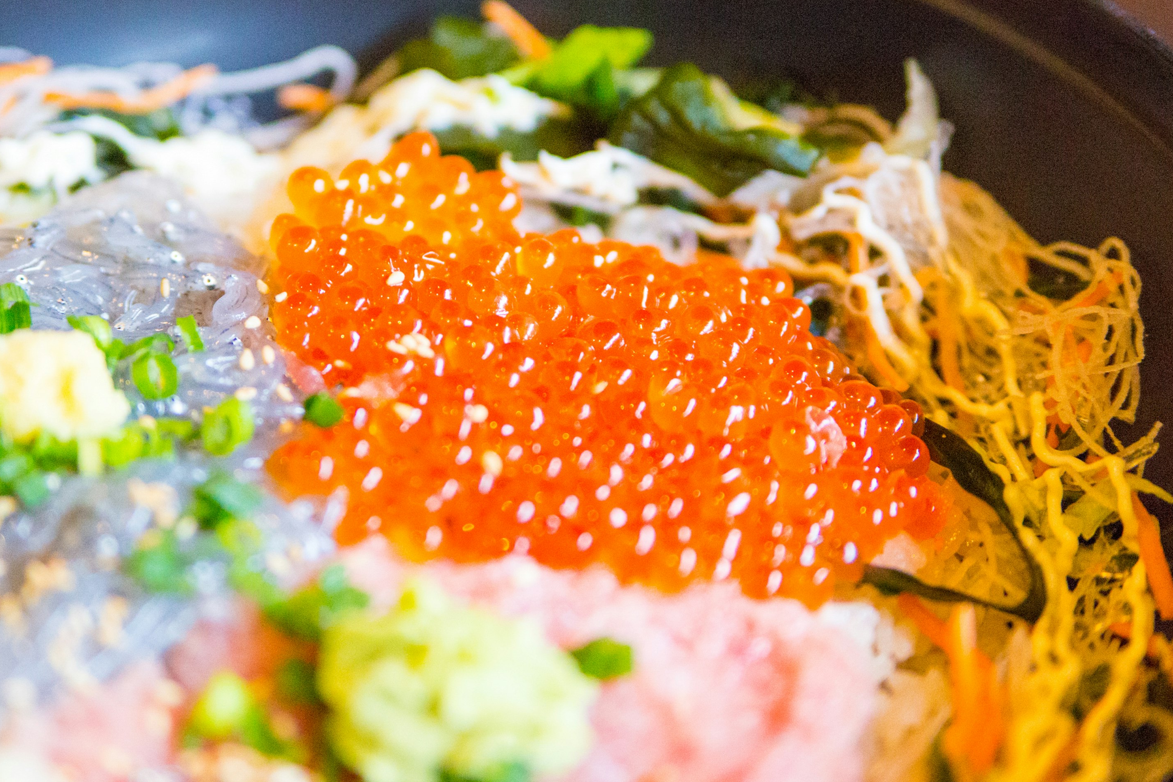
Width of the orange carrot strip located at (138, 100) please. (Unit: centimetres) Probably around 0.3 cm.
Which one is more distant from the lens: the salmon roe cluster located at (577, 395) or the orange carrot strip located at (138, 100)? The orange carrot strip, I'd say.
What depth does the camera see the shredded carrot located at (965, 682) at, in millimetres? 153 mm.
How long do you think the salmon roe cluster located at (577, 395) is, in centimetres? 8.7 cm.
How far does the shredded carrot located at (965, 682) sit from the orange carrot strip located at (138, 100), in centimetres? Close to 14.7 cm.
